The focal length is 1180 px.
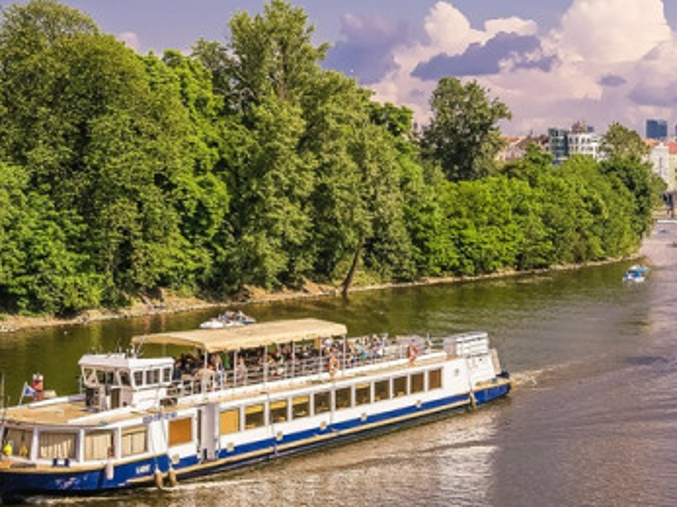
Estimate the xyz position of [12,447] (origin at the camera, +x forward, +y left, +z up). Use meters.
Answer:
(45.32, 12.72, -7.59)

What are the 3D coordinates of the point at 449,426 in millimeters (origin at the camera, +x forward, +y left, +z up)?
(62418, -5790, -9056)

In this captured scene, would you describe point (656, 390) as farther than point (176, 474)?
Yes

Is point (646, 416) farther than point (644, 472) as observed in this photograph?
Yes

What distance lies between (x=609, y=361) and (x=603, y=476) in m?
30.6

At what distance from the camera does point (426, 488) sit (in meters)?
49.2

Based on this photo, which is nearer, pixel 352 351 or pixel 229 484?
pixel 229 484

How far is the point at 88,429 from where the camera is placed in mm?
45231

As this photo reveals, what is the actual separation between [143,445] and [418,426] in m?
19.6

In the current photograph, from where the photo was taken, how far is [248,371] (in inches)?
2182

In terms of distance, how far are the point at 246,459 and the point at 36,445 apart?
10.5 meters

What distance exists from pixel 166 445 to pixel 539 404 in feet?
85.7

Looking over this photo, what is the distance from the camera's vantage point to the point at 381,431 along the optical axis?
6036 cm

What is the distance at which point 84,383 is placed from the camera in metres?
50.1

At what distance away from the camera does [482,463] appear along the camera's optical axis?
5364 cm

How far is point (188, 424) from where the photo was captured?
163ft

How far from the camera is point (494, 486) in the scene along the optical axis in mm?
49408

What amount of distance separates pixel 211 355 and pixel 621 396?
24890mm

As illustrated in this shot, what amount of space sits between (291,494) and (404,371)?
16.0 meters

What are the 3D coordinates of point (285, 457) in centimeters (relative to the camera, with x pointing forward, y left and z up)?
(5407, 244, -935)

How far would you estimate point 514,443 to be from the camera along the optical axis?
189ft
